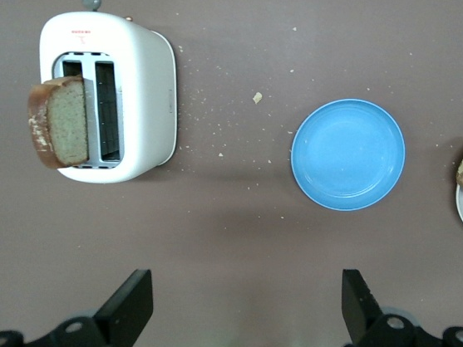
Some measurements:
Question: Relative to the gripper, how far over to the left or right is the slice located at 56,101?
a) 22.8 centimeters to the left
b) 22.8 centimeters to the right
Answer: a

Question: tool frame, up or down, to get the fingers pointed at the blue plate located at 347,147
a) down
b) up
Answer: b

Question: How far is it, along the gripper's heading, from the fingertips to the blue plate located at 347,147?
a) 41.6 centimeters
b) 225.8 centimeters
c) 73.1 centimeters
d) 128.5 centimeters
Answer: a

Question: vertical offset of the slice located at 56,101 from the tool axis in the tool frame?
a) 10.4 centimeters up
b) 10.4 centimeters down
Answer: a

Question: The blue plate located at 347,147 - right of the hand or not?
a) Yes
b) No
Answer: a

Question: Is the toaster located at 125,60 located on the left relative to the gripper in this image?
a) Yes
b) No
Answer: a

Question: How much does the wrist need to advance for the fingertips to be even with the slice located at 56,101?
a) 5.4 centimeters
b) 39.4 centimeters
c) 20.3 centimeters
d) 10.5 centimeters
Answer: c

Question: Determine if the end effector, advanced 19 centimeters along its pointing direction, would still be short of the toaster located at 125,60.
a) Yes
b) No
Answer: a

